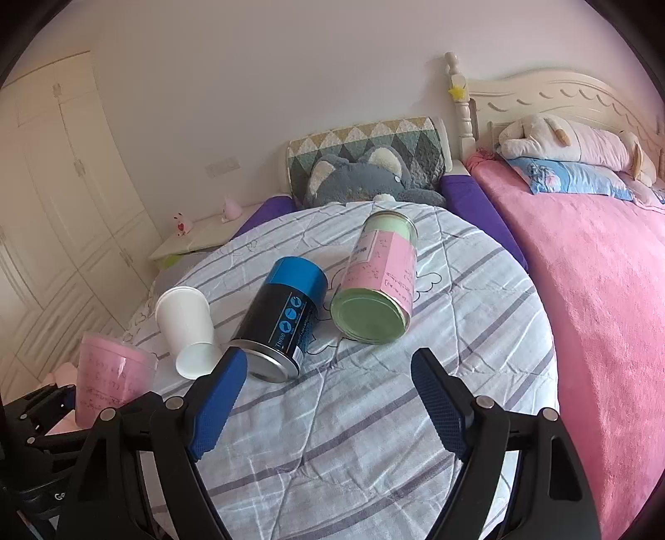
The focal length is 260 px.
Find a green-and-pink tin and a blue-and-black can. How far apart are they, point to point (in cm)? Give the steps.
Green-and-pink tin: at (380, 283), depth: about 19.2 cm
Blue-and-black can: at (283, 316), depth: about 20.9 cm
Gap in the image plane: about 8.2 cm
Depth gap = 20.9 - 19.2 = 1.7 cm
Straight-line distance = sqrt(gap in the image plane^2 + depth gap^2) = sqrt(8.2^2 + 1.7^2) = 8.4 cm
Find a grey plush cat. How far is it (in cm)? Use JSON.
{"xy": [362, 179], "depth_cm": 87.4}
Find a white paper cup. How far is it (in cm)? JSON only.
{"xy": [187, 328], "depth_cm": 22.9}
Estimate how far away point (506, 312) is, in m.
0.200
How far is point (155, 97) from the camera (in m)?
1.034
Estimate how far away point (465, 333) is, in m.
0.201
